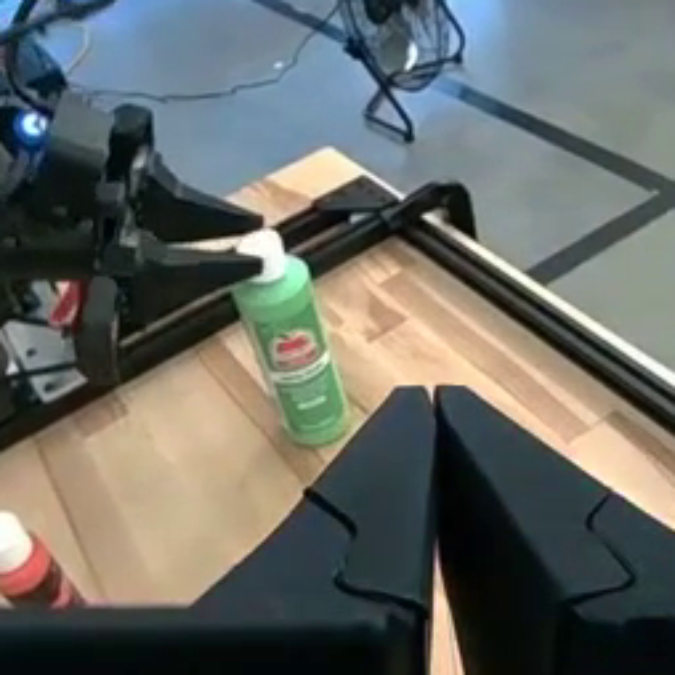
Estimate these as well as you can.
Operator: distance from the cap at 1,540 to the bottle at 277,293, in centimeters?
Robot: I get 20.7cm.
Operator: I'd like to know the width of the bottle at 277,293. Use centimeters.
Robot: Around 4.4cm, I'd say.
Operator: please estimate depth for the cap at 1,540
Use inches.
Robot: Somewhere near 18.6in.
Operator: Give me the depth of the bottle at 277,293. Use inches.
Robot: The camera is 20.8in from the bottle at 277,293.
